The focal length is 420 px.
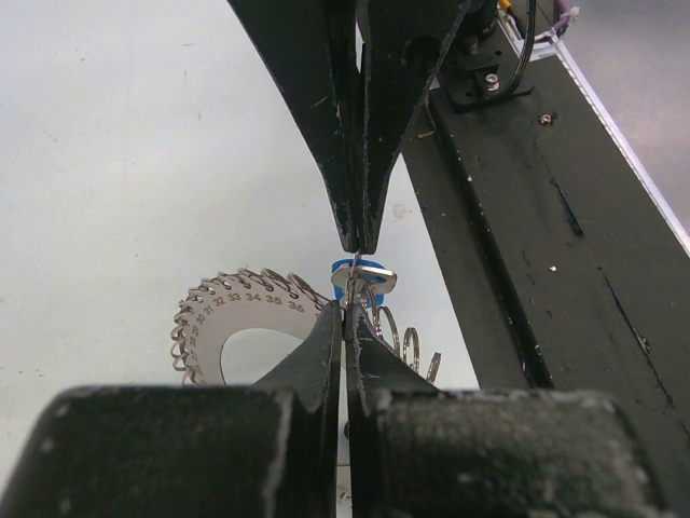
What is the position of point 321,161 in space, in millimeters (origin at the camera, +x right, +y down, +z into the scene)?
(-7, -28, 116)

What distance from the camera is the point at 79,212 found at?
343 mm

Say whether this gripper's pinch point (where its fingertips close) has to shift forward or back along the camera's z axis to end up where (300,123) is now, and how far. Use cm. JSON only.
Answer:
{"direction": "back", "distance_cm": 4.3}

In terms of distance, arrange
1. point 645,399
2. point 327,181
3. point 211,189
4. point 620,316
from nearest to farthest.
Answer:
1. point 327,181
2. point 645,399
3. point 620,316
4. point 211,189

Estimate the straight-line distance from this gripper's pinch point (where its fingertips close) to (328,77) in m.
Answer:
0.081

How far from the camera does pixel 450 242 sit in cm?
31.4

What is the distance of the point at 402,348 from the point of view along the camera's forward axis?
276 mm

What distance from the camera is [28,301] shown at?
312 millimetres

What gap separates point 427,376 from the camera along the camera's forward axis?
266 mm

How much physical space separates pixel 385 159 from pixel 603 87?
1.110 ft

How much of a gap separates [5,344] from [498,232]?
362 millimetres

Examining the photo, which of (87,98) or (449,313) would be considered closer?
(449,313)

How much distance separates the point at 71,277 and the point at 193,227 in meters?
0.098

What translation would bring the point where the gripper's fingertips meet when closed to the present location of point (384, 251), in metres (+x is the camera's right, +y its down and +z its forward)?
(0.028, -0.025, 0.157)

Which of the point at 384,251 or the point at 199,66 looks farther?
the point at 199,66

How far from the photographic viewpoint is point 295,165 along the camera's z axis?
1.131ft

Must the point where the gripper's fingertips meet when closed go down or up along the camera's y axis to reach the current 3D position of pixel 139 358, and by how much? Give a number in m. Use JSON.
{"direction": "down", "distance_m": 0.048}

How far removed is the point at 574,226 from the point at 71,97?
46.0 cm

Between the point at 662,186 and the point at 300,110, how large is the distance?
0.319m

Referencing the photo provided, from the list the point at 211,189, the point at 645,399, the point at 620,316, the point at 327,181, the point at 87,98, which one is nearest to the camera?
the point at 327,181

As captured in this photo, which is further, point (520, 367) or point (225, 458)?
point (520, 367)

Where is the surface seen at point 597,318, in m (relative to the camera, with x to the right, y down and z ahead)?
(0.160, 0.036, 0.269)

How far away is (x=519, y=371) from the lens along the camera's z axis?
268 mm

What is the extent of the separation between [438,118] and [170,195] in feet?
0.762

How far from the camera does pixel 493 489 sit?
3.0 centimetres

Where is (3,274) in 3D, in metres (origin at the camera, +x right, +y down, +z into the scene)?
(-0.268, 0.010, 0.324)

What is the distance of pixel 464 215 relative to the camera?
325mm
